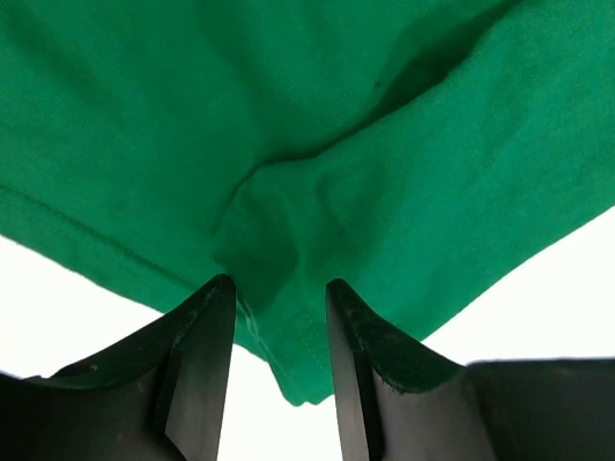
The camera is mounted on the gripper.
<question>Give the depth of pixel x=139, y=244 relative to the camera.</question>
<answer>6.4 inches.</answer>
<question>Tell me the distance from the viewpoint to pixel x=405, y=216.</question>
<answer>Roughly 6.0 inches from the viewpoint.</answer>
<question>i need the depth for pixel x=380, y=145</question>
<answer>That's 5.4 inches.</answer>
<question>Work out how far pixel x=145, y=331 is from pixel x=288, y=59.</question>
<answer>Roughly 3.2 inches.</answer>
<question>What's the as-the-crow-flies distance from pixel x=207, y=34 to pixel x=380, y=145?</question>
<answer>Roughly 2.3 inches in a straight line.</answer>
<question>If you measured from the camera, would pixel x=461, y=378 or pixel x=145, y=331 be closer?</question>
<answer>The closer one is pixel x=461, y=378.</answer>
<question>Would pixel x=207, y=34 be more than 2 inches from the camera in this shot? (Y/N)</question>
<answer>Y.</answer>
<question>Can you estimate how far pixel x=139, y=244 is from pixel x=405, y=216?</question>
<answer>Somewhere around 3.8 inches.</answer>
